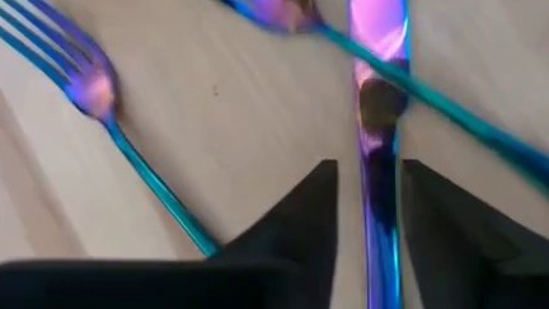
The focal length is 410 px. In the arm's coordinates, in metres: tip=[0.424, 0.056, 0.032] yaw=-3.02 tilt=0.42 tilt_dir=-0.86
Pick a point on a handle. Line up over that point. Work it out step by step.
Handle: pixel (376, 212)
Where the gripper would land: (385, 153)
Offset right in the image ≈ -0.003 m
Offset up in the image ≈ -0.021 m
Image right, in the arm's axes = (cos(yaw), sin(yaw)) = (cos(-3.02), sin(-3.02)) = (-0.993, -0.121)
Image up, in the arm's axes = (-sin(yaw), cos(yaw)) = (0.121, -0.993)
Move = offset right * image right + offset up * image up = -0.003 * (-0.993, -0.121) + (-0.021) * (0.121, -0.993) = (0.000, 0.021) m
New position = tip + move = (0.424, 0.056) + (0.000, 0.021) = (0.424, 0.077) m
Length of the move = sqrt(0.000^2 + 0.021^2) = 0.021 m
Lined up before moving (within 0.02 m)? 0.021 >= 0.02, so no
